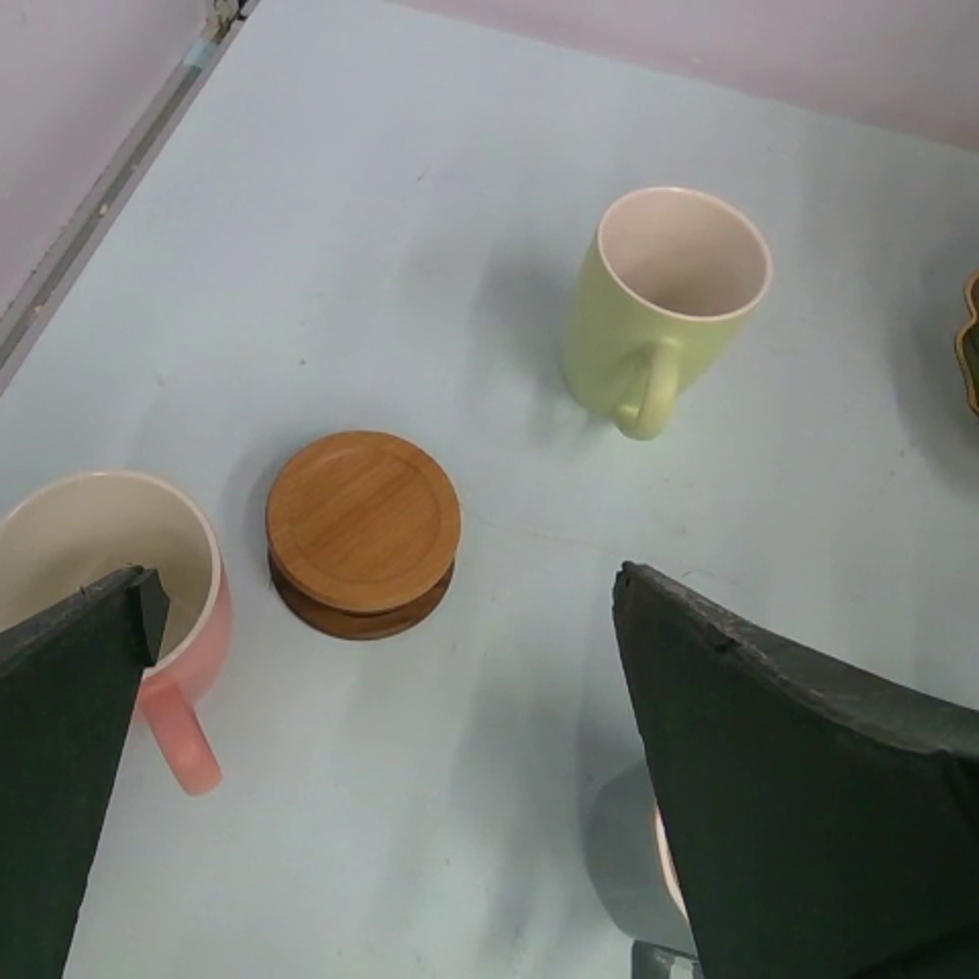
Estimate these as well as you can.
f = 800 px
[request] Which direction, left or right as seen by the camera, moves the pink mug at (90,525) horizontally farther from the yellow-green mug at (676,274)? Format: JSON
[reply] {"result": "left"}
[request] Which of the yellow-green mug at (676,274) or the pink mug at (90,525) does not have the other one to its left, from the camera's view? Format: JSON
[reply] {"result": "the pink mug"}
